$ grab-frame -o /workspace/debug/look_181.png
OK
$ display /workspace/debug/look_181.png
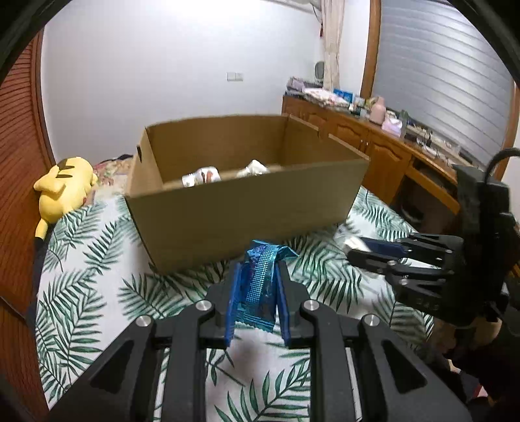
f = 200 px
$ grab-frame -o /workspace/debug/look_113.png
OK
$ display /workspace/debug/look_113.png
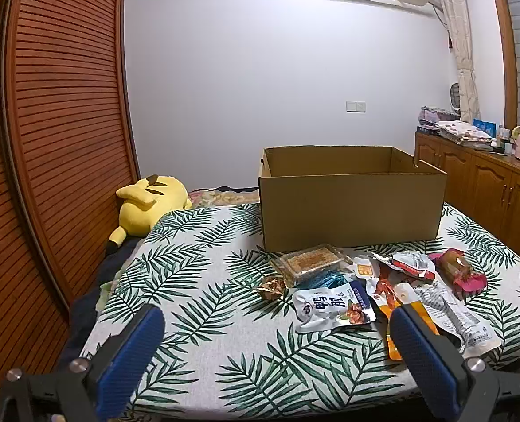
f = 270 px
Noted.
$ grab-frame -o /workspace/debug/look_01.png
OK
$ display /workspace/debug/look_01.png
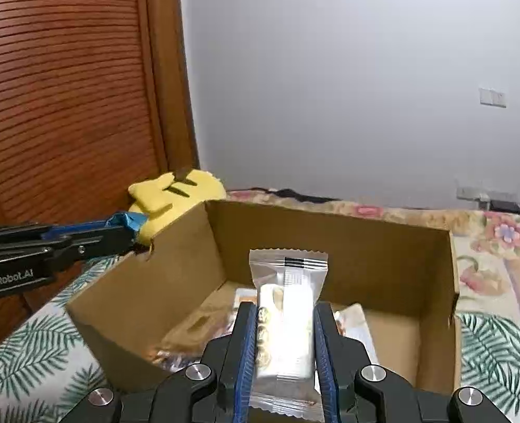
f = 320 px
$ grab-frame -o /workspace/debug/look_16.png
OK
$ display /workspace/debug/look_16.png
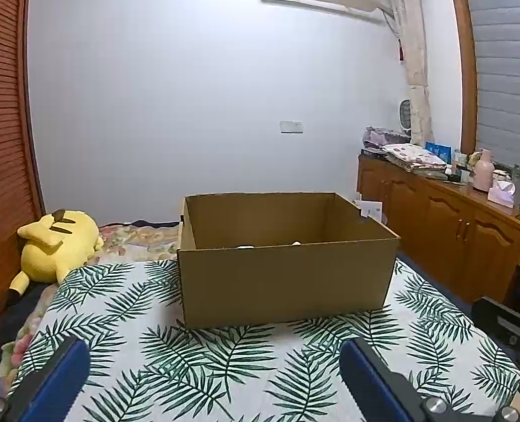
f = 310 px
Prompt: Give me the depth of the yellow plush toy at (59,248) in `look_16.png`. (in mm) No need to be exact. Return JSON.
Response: {"answer_mm": 854}

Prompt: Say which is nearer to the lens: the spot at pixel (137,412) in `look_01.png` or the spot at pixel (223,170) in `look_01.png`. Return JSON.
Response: {"answer": "spot at pixel (137,412) in `look_01.png`"}

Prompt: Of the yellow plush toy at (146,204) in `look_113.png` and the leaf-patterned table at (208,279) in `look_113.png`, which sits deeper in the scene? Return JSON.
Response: {"answer": "yellow plush toy"}

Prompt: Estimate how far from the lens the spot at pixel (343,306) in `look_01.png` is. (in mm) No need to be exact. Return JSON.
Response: {"answer_mm": 379}

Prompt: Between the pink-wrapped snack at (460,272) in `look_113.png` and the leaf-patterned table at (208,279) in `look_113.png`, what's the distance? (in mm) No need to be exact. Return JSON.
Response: {"answer_mm": 345}

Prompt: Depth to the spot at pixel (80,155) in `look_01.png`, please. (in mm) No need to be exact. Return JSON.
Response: {"answer_mm": 858}

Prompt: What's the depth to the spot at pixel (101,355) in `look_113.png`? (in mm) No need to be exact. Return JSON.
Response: {"answer_mm": 69}

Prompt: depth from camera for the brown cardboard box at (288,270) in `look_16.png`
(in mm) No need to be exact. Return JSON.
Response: {"answer_mm": 377}

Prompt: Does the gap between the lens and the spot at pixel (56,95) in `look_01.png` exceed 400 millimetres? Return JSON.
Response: {"answer": true}

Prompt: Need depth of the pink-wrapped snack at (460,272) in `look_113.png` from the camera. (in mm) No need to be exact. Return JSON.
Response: {"answer_mm": 279}

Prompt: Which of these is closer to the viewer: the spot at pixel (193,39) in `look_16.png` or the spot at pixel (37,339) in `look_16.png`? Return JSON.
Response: {"answer": "spot at pixel (37,339) in `look_16.png`"}

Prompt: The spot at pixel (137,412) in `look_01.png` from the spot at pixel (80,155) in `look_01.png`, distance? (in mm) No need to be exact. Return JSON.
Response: {"answer_mm": 972}

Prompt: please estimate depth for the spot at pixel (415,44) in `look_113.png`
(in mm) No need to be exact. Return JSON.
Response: {"answer_mm": 1764}

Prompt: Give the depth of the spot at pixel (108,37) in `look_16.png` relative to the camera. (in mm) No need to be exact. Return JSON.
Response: {"answer_mm": 1657}

